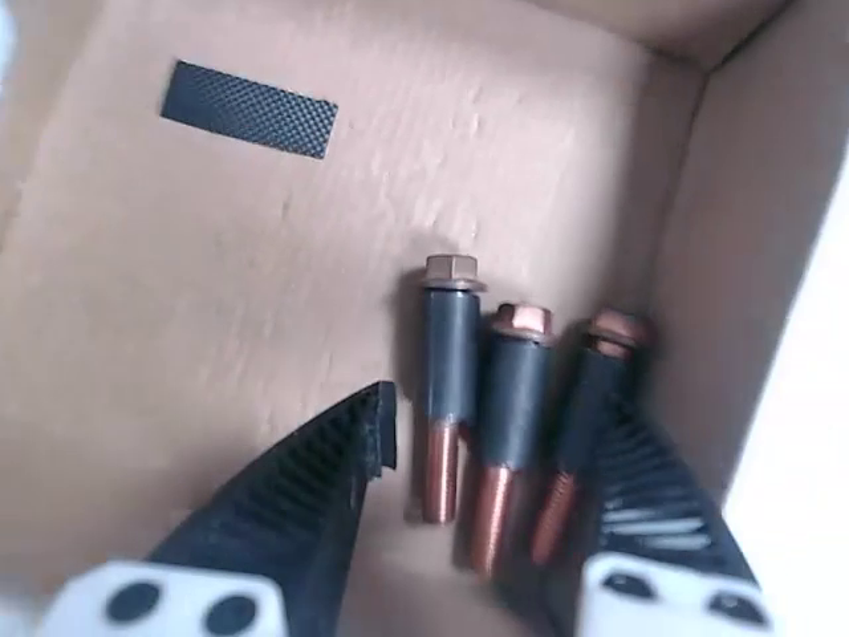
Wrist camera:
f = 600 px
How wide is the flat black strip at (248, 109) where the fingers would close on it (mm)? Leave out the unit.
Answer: 17
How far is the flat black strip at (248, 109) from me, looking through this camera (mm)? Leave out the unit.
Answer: 175
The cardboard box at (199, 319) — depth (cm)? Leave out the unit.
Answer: 17.2
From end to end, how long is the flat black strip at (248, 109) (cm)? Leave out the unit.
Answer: 4.9
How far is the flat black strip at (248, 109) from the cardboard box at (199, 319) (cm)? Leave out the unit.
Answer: 6.3
